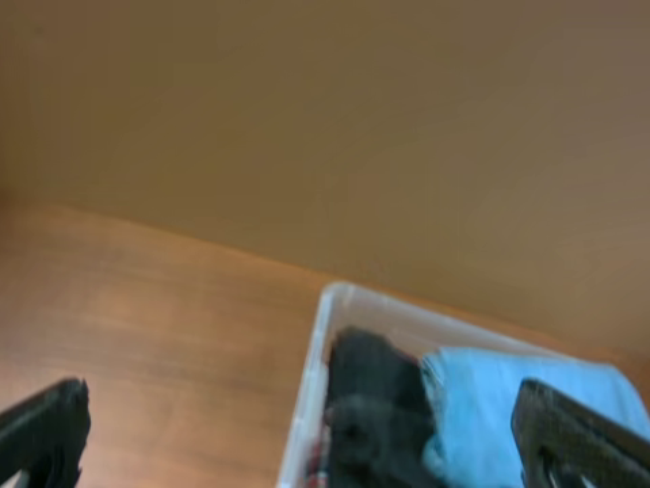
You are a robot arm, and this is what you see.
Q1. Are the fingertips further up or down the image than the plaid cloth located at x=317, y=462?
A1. up

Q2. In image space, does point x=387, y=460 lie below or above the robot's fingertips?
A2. below

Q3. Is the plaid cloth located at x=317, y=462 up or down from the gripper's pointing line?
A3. down

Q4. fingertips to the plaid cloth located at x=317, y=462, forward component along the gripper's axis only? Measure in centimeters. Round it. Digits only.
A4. 21

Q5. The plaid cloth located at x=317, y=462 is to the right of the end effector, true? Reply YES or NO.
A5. YES

